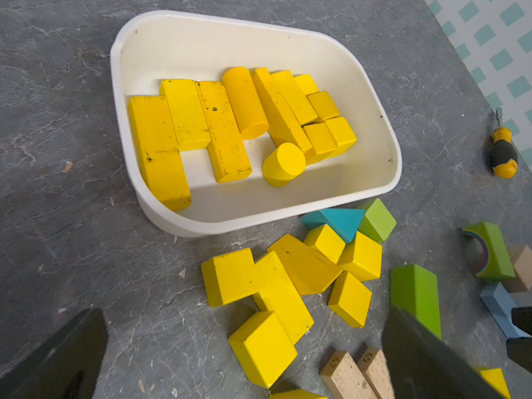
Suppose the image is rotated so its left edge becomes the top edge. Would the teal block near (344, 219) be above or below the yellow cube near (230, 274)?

below

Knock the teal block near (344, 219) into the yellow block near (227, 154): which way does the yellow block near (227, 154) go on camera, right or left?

left

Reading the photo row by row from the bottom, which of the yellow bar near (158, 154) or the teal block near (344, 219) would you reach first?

the teal block

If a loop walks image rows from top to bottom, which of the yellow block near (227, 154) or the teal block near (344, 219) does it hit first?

the yellow block

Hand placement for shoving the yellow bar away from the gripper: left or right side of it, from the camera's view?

right

